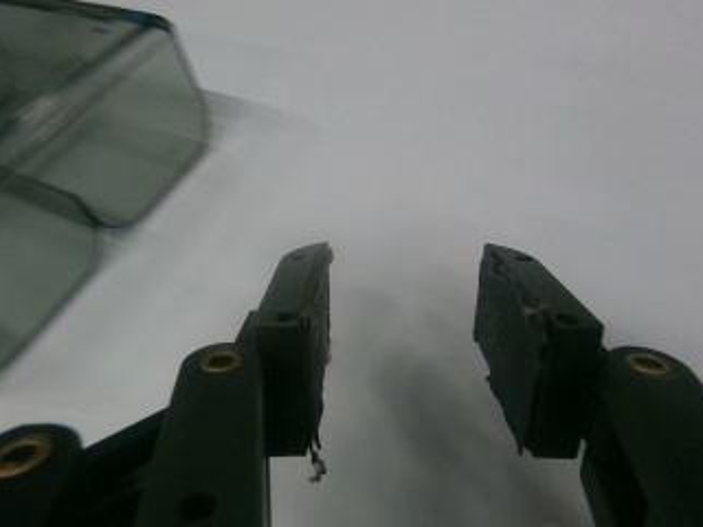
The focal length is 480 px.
The box at (25, 165) appears at a camera distance of 13 centimeters.
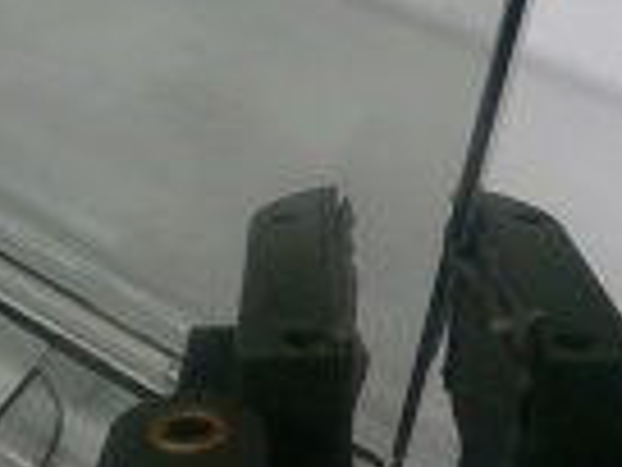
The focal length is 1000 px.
The spot at (121, 327) appears at a camera distance of 14 centimeters.
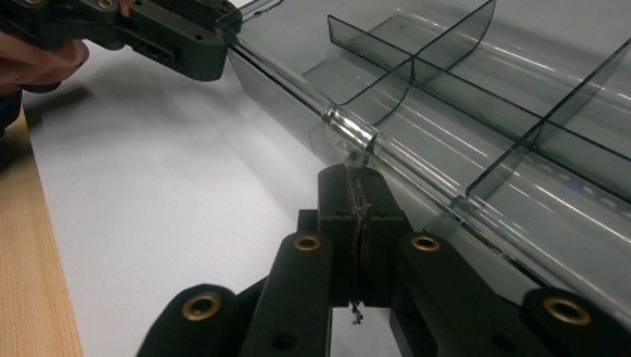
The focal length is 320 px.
The spot at (549, 130) appears at a camera distance of 11 centimeters.
